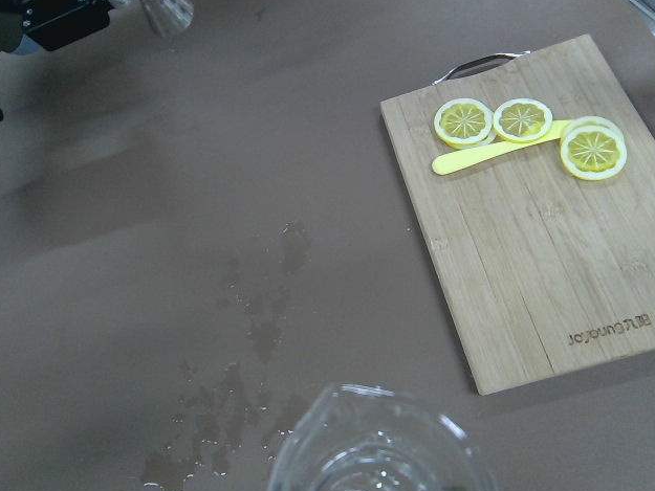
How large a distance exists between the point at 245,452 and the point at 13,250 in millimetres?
391

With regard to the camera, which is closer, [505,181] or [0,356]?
[505,181]

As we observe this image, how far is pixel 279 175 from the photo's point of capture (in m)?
0.56

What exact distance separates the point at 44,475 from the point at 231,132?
422mm

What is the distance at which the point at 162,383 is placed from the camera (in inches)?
19.58

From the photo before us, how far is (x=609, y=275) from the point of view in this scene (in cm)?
43.1

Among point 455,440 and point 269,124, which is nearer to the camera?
point 455,440

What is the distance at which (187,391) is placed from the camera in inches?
19.27

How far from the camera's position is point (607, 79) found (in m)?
0.50

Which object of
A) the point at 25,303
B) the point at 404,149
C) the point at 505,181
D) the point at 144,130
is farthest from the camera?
the point at 144,130

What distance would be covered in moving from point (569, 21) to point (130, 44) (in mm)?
578

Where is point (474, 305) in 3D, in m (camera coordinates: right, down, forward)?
(0.135, 0.055, 0.446)

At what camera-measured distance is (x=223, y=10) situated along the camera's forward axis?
680mm

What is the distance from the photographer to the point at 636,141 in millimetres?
470

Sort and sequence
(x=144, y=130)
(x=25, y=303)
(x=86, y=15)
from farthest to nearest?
(x=144, y=130) → (x=25, y=303) → (x=86, y=15)

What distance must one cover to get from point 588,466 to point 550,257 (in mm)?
179

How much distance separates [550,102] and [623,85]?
0.261ft

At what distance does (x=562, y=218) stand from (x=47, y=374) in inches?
21.89

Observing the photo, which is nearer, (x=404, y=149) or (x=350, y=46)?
(x=404, y=149)

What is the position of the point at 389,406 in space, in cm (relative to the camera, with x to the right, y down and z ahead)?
(5.7, 14.8, 44.3)

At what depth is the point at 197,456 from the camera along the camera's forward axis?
0.46 metres

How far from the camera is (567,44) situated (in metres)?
0.53

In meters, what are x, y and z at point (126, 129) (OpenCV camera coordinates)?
(-0.263, -0.152, 0.635)
